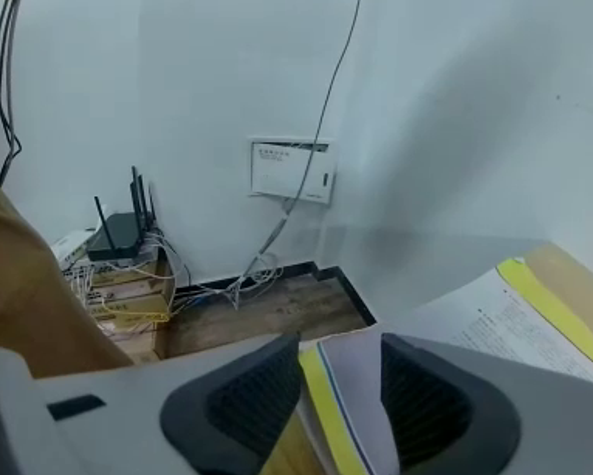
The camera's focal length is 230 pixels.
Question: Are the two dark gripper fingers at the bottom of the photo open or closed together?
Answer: open, with a gap between them

Question: If you stretched a string from the spot seen at (525,316) straight to the spot at (338,62), how long would it be in millimeters?
Answer: 850

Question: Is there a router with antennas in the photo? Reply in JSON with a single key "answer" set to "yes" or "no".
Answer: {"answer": "yes"}

Question: Is it the case that the spot at (417,314) lies farther from the camera than the spot at (517,208)?
Answer: nope

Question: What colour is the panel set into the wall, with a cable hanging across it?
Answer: The panel on the wall is white.

Question: Distance of the spot at (260,124) from camera < 1000 millimeters?
Answer: yep

Question: Quick one: depth of the spot seen at (525,316) in millimeters?
Answer: 146

